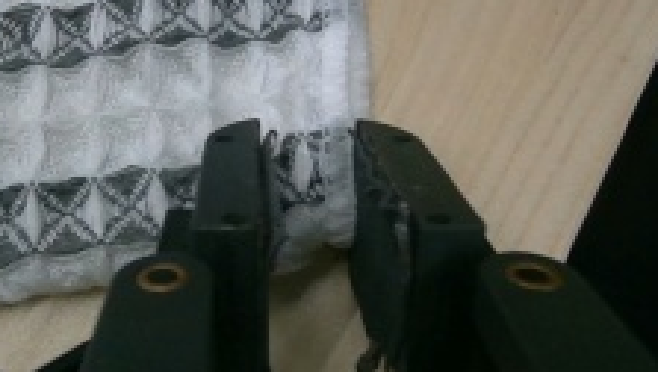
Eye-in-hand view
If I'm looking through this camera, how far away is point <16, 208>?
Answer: Approx. 10.4 centimeters
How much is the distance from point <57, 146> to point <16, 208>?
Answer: Approx. 1.3 centimeters
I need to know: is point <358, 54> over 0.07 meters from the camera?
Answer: Yes
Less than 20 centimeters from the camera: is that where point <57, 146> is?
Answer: Yes
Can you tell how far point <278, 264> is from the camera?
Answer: Approx. 9.5 centimeters
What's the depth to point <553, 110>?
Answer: Approx. 12.4 centimeters
